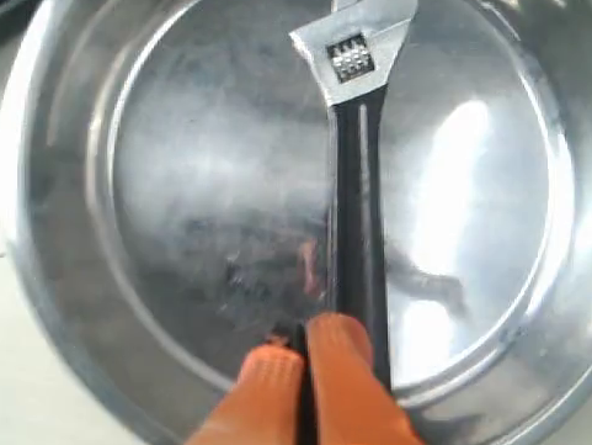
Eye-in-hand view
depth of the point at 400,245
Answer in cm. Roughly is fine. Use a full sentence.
Looking through the camera, the point at 400,245 is about 25 centimeters away.
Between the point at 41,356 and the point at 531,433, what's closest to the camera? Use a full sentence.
Between the point at 41,356 and the point at 531,433, the one that comes first in depth is the point at 531,433.
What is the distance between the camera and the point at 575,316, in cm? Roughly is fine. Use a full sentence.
Along the camera's viewing axis, the point at 575,316 is 24 centimeters out.
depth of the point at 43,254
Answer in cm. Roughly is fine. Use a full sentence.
The scene depth at the point at 43,254 is 23 centimeters.
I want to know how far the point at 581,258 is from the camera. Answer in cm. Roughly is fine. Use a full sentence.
The point at 581,258 appears at a camera distance of 24 centimeters.
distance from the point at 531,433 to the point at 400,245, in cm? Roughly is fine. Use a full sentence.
The point at 400,245 lies at a distance from the point at 531,433 of about 8 centimeters.
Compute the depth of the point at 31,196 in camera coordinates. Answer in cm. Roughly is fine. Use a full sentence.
The point at 31,196 has a depth from the camera of 23 centimeters.
